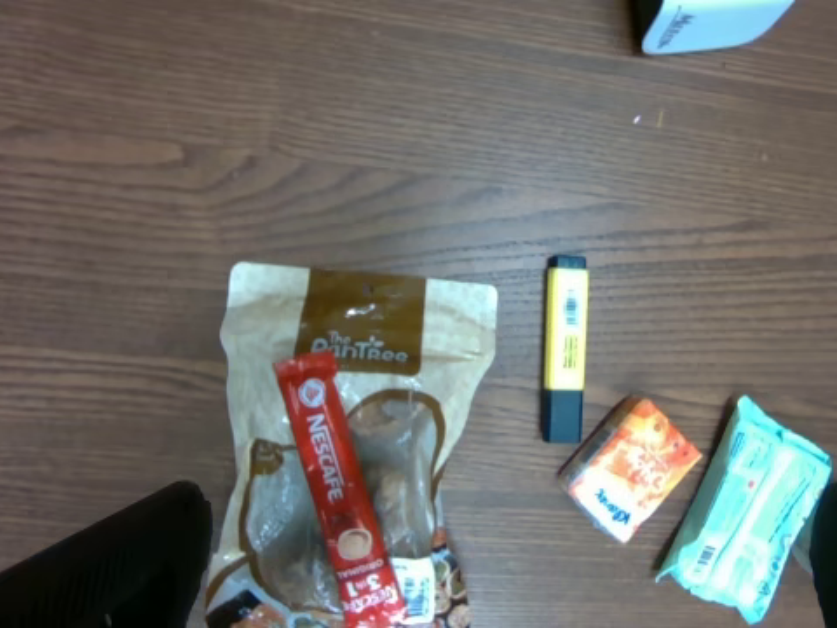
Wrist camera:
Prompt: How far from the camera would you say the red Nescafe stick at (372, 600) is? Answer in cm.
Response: It's roughly 30.7 centimetres from the lens.

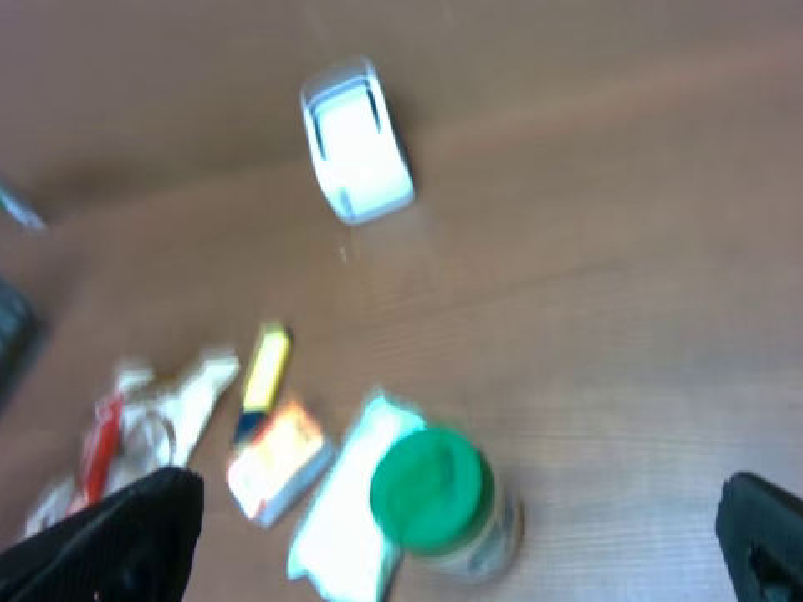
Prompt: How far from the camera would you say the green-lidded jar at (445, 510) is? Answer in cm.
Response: It's roughly 27.3 centimetres from the lens.

